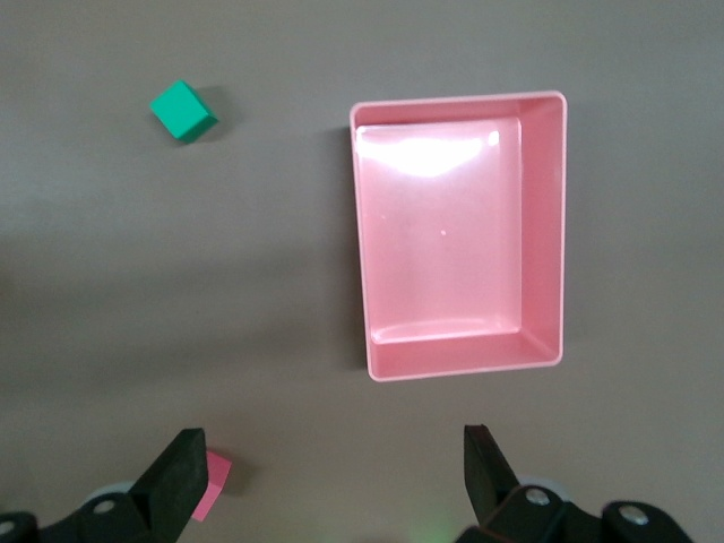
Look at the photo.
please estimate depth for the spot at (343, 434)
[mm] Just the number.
651
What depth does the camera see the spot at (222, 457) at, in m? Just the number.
0.643
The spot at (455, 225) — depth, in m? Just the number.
0.600
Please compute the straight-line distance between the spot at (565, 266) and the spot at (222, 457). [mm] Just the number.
571
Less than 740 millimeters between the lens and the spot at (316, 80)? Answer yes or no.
Yes
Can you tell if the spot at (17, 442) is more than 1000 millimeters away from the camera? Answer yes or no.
No
